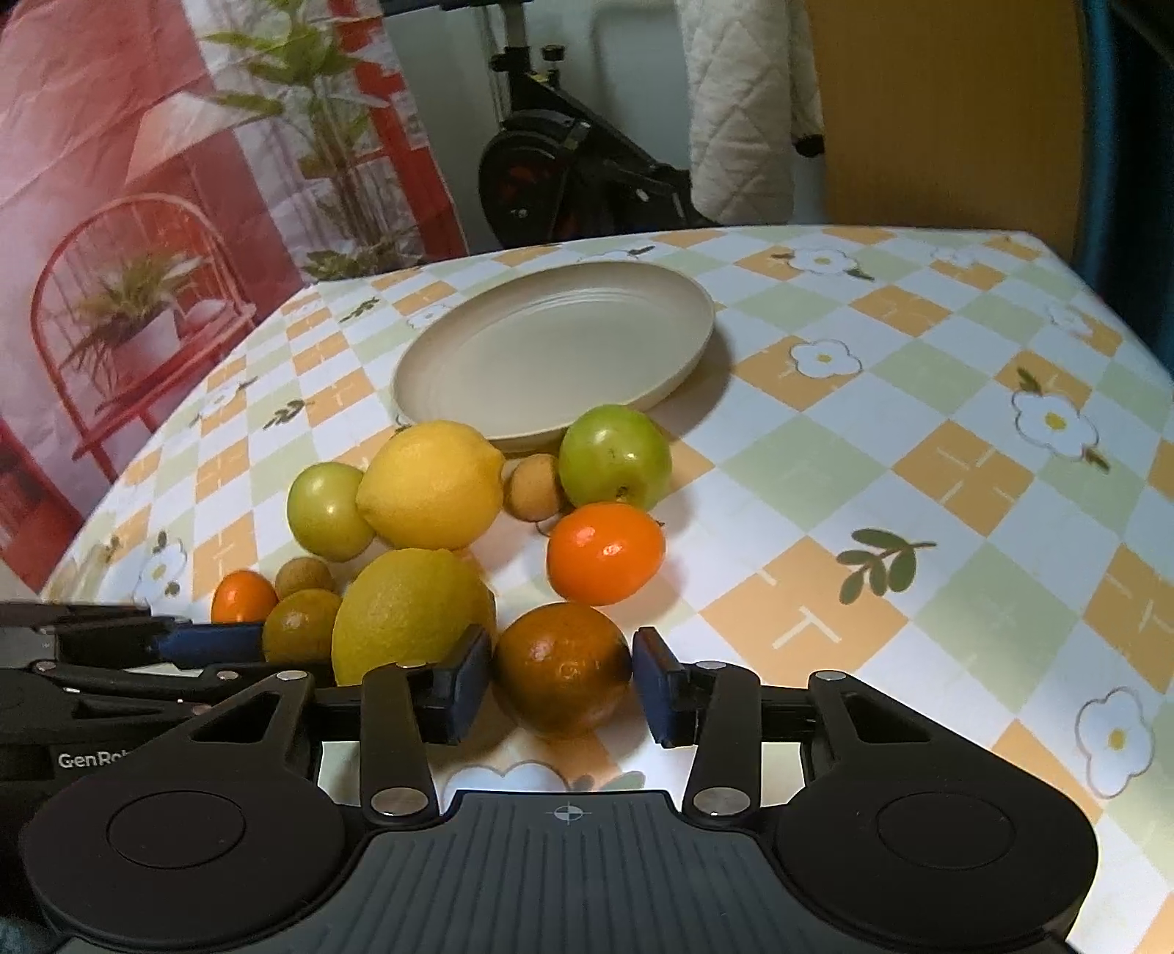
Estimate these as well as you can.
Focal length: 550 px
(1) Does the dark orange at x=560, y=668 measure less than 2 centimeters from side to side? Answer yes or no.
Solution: no
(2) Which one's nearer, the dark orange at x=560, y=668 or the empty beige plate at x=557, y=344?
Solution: dark orange
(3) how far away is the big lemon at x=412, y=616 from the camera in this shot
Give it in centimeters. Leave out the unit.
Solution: 16.9
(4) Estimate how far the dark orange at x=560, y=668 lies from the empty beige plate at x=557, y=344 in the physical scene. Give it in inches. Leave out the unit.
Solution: 9.9
